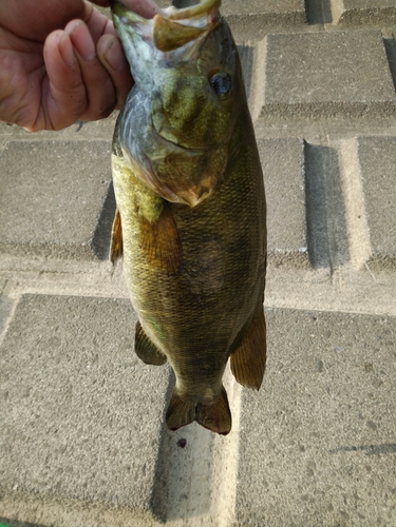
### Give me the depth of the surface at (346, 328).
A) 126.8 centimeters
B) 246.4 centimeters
A)

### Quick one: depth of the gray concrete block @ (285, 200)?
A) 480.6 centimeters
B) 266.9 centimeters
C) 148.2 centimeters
C)

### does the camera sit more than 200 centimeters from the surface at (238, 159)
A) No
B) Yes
A)

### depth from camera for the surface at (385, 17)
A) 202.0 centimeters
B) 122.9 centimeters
A)

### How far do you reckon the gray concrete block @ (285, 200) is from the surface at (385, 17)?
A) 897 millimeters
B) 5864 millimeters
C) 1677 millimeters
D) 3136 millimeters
A)

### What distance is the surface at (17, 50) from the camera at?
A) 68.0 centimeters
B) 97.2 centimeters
B)

